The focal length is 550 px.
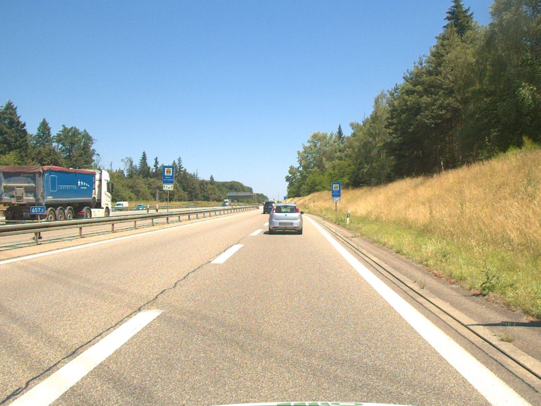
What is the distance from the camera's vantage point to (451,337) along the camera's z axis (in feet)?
20.6

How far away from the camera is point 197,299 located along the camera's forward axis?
882 cm

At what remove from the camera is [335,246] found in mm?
18907

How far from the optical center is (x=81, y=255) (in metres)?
16.2

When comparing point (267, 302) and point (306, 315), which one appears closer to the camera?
point (306, 315)

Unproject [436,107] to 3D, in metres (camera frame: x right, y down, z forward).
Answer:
(15.12, -8.29, 49.24)

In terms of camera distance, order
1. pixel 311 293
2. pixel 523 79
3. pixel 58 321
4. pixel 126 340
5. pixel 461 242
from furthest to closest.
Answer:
pixel 523 79
pixel 461 242
pixel 311 293
pixel 58 321
pixel 126 340

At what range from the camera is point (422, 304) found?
8.14 metres

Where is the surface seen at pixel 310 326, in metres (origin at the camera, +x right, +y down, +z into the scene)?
(0.51, 1.47, 6.82)

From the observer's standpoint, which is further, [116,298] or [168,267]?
[168,267]

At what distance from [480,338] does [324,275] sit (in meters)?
5.47

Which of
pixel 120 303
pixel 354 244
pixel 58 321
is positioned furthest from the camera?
pixel 354 244

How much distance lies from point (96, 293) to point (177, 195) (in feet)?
99.1

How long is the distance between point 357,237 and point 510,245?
11811 millimetres

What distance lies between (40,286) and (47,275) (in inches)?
57.6

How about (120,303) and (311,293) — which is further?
(311,293)

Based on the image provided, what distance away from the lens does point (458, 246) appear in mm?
14828

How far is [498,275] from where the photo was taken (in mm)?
8886

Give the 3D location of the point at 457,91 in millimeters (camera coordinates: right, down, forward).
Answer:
(15703, -8889, 45150)

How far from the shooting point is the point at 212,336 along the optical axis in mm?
6345

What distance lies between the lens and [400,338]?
622cm

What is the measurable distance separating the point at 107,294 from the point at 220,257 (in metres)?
5.89

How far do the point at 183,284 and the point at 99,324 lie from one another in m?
3.38
